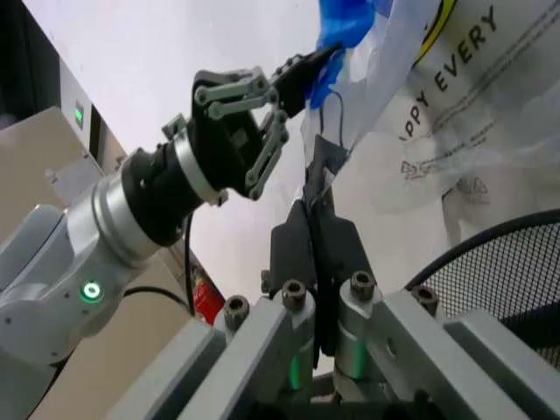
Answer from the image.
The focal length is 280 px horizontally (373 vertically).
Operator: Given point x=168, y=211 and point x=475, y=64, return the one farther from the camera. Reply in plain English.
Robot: Probably point x=475, y=64.
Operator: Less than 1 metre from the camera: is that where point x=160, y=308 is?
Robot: no
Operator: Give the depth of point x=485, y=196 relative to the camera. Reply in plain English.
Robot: Maybe 0.399 metres.
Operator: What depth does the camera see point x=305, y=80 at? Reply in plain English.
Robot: 0.234 metres, roughly.
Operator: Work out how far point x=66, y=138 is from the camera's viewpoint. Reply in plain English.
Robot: About 2.204 metres.
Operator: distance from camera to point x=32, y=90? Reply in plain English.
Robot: I'd say 4.244 metres.
